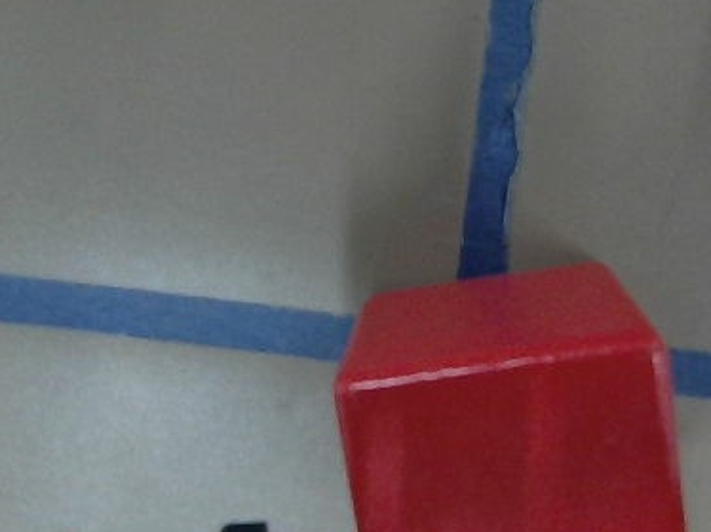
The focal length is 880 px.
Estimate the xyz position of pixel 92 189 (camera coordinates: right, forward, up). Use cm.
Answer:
(-5.1, 18.0, 1.5)

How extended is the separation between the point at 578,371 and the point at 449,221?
54 millimetres

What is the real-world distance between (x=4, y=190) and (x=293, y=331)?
6.3 cm

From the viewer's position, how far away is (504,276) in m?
0.17

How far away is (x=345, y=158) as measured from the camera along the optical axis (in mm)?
172

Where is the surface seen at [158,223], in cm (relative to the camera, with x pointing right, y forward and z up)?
(-3.8, 18.0, 0.9)

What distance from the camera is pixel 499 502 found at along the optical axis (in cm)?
13.1

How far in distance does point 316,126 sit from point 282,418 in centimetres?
6.0

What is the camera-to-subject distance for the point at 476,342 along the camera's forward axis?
5.28 inches

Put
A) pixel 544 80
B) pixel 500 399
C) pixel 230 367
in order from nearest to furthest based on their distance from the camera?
pixel 500 399 < pixel 544 80 < pixel 230 367

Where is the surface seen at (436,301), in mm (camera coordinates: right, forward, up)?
(15, 163, -7)

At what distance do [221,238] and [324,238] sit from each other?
20 millimetres

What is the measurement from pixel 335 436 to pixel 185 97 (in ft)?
0.24

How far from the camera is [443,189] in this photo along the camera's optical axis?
0.562 ft

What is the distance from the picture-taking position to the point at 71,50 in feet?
0.57

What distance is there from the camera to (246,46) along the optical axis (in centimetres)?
17.0

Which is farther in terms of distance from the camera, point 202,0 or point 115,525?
point 115,525

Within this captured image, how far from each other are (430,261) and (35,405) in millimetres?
87

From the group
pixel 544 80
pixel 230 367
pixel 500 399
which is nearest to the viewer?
pixel 500 399

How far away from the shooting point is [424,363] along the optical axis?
0.13 meters

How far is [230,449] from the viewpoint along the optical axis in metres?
0.19

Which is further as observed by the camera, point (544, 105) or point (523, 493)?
point (544, 105)

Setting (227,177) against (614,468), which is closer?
(614,468)
